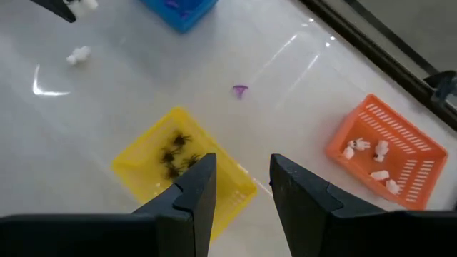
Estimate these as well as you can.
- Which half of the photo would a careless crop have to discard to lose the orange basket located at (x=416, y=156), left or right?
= right
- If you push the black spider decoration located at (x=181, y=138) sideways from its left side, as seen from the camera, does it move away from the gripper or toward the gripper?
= toward the gripper
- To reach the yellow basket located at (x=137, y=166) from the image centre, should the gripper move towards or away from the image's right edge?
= away from
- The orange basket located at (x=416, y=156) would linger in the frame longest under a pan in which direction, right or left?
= right
